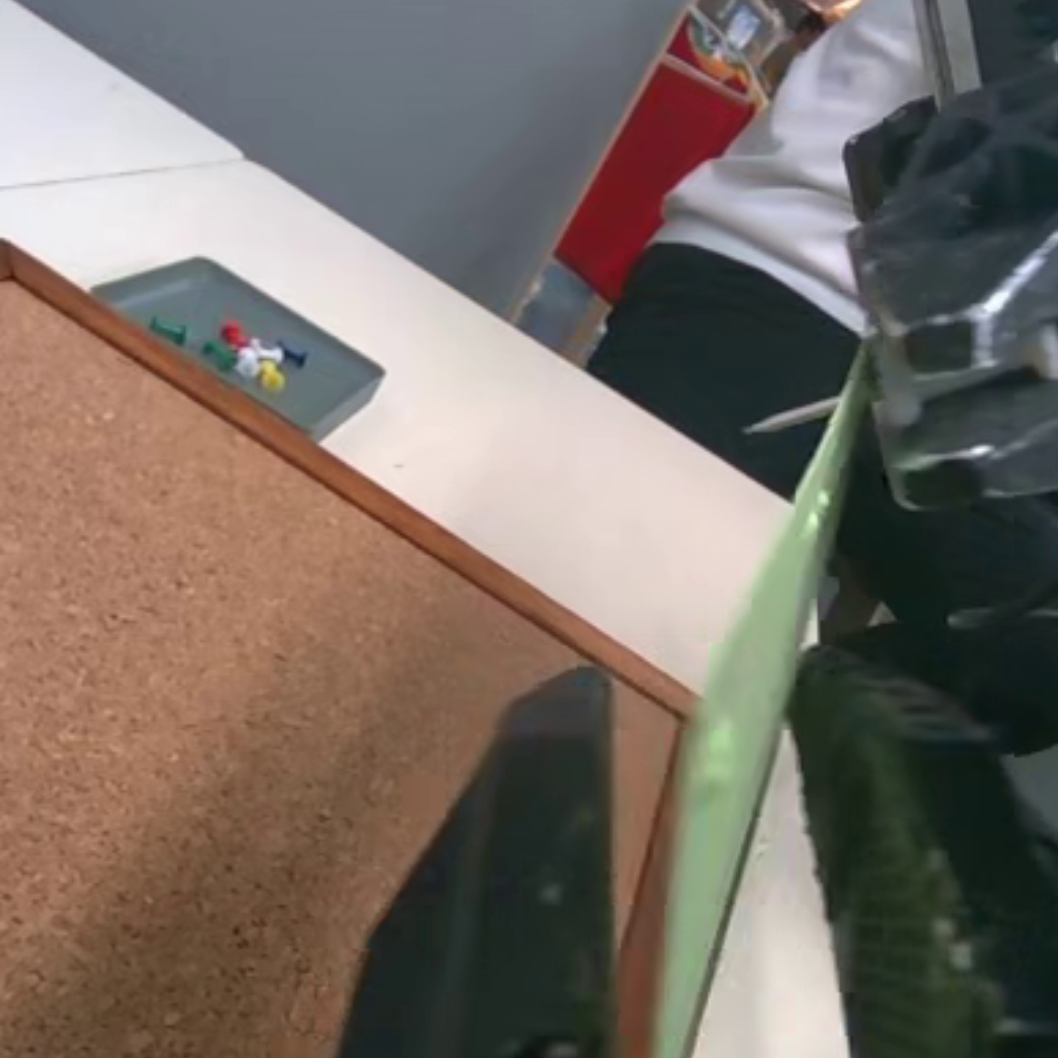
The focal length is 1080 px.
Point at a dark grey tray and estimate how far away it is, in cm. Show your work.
Pixel: (198, 296)
Edges: (145, 272), (356, 409)
Span in the image = √((356 − 145)² + (409 − 272)²) = 252 px
True span ≈ 9.5 cm
Depth = focal length × true span ÷ span in the image = 1080 × 9.5 ÷ 252 = 40.7 cm
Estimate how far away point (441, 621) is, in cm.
32.7
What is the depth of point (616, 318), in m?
0.949
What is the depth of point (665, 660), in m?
0.410
